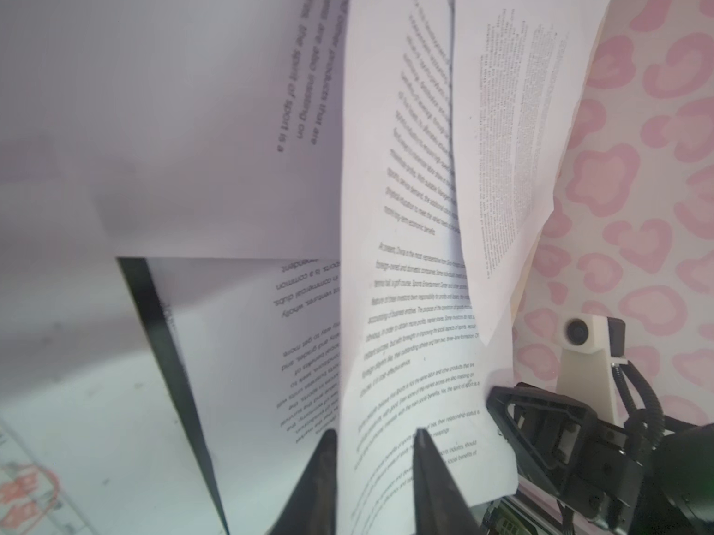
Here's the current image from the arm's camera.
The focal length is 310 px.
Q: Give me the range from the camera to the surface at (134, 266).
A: 7.9 cm or so.
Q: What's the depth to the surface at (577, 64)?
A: 26.6 cm or so.
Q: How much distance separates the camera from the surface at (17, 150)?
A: It's 6.0 cm away.
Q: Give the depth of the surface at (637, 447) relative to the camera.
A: 20.2 cm, roughly.
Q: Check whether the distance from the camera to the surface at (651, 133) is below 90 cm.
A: yep
